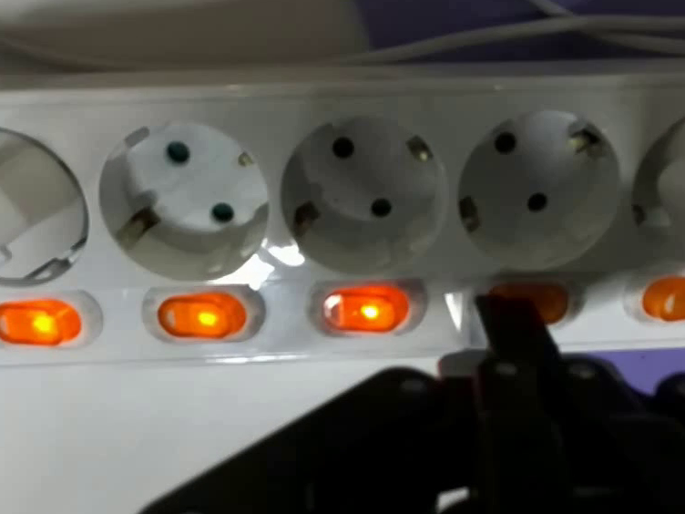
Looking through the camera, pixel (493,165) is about 173 millimeters away.
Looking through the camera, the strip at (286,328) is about 176 millimeters away.
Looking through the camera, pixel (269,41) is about 185 millimeters away.
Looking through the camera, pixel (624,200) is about 157 millimeters away.
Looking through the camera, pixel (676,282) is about 166 millimeters away.
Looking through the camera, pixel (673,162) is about 149 millimeters away.
